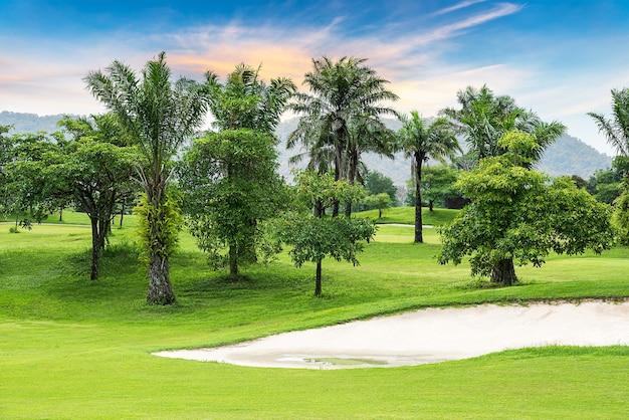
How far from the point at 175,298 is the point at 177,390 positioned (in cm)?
2082

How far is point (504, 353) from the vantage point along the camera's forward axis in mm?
15016

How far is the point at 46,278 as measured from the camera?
3891 cm

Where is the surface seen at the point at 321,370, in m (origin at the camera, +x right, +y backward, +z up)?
(0.16, -14.48, -3.90)

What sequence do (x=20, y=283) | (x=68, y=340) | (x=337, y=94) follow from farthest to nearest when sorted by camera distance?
(x=337, y=94)
(x=20, y=283)
(x=68, y=340)

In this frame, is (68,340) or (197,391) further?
(68,340)

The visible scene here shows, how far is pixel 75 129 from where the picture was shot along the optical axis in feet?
138

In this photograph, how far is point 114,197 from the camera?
39.5m

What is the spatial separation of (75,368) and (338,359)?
731 centimetres

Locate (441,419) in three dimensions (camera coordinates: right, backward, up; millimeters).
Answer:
(1785, -8352, -2942)

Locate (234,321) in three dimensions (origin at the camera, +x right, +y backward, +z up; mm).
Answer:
(-3548, -26422, -4932)

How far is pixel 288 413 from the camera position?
29.5 ft

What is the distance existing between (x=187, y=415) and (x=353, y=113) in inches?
1671

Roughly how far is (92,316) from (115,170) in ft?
37.8

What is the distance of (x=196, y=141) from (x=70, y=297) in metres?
11.6

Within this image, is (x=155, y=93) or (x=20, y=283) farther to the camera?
(x=20, y=283)

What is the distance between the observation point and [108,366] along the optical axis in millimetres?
14883

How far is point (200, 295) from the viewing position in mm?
34156

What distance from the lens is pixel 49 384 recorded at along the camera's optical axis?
12.3 meters

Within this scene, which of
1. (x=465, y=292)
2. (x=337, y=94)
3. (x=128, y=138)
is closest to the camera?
(x=465, y=292)

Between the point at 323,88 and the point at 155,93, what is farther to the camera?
the point at 323,88

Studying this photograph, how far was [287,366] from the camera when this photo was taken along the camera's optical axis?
16.3m

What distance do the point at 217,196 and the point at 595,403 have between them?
2790cm
